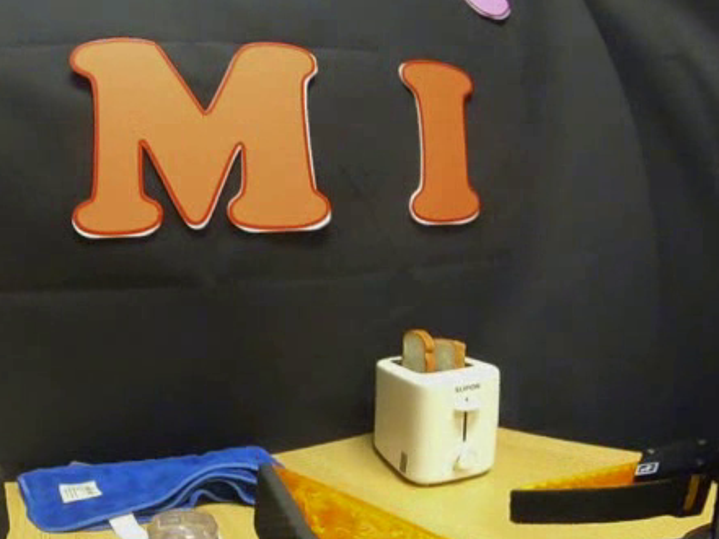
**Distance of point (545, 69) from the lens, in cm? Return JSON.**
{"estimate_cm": 97.8}

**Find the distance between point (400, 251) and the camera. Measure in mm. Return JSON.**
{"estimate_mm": 830}

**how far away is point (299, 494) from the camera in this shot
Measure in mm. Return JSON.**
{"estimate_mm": 133}

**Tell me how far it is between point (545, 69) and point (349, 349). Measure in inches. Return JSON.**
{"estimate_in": 29.4}

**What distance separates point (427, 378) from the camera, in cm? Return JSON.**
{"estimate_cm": 66.4}

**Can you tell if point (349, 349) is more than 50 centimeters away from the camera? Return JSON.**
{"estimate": true}

